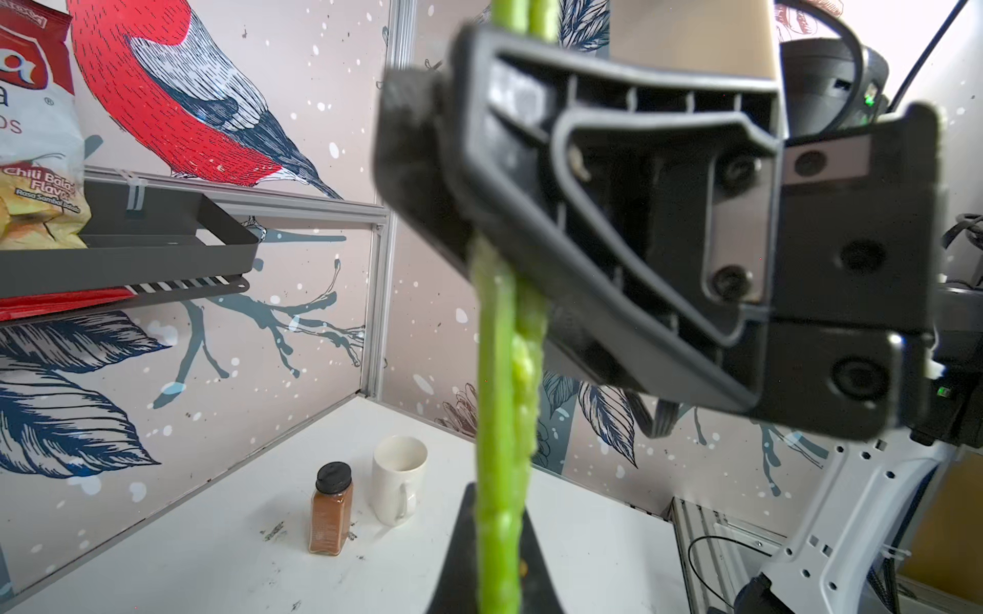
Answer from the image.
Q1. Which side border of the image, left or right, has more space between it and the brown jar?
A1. Right.

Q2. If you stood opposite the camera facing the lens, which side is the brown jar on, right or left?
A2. Right.

